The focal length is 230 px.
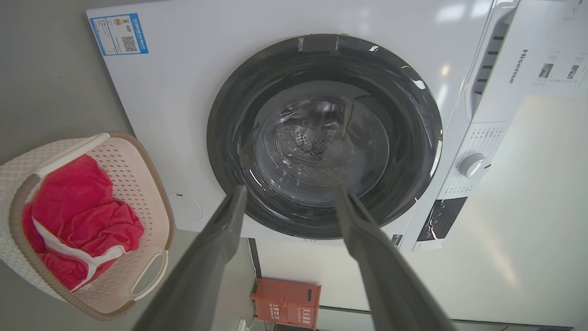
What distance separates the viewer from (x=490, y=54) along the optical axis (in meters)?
0.365

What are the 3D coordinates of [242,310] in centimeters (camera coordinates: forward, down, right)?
(140.2, 96.5, -31.8)

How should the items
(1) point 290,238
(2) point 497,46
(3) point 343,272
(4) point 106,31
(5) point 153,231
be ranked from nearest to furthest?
1. (2) point 497,46
2. (4) point 106,31
3. (5) point 153,231
4. (1) point 290,238
5. (3) point 343,272

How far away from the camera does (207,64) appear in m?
0.427

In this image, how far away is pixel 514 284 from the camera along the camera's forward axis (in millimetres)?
1209

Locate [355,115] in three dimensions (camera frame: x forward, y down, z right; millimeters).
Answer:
(463, -90, 130)

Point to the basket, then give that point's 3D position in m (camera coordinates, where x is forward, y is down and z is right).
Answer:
(138, 184), at (0.466, 0.055, -0.326)

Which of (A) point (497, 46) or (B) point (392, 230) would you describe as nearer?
(A) point (497, 46)

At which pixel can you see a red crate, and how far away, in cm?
(284, 301), 156.8 cm

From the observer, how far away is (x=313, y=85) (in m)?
0.417

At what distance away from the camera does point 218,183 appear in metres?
0.581

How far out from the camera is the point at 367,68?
1.225 feet

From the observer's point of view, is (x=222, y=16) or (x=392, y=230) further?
(x=392, y=230)

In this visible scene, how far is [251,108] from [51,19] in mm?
386

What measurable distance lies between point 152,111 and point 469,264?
1.585 metres

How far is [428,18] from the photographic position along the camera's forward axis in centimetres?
34.4

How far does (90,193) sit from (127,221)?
88 mm

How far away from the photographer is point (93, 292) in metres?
0.395

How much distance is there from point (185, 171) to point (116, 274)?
0.258 m
